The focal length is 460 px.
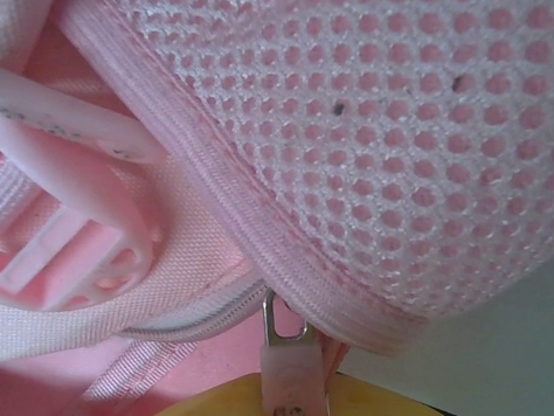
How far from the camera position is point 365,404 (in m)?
0.076

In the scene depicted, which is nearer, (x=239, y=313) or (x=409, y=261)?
(x=409, y=261)

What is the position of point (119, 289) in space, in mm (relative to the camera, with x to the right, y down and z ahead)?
(-29, 15, 86)

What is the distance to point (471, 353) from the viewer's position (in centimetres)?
12.0

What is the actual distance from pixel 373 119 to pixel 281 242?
2.4 cm

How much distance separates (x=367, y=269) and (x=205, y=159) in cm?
3.2

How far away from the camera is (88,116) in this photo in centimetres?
7.6

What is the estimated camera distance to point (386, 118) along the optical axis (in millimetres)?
65

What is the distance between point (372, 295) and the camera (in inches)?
2.88

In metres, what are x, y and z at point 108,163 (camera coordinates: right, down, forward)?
(-0.029, -0.008, 0.082)

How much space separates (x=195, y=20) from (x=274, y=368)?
59mm

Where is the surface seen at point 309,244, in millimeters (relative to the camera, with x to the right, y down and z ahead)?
(5, 6, 73)

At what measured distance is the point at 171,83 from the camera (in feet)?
0.255

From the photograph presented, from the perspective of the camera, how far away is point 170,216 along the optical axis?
88mm

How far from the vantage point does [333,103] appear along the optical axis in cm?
6.8

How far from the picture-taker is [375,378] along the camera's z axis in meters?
0.128

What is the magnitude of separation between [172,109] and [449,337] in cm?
9.4

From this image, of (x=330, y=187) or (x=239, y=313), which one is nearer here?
(x=330, y=187)

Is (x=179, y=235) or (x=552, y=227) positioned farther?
(x=179, y=235)

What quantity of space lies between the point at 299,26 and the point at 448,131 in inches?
1.05

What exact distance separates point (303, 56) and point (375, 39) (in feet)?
0.036
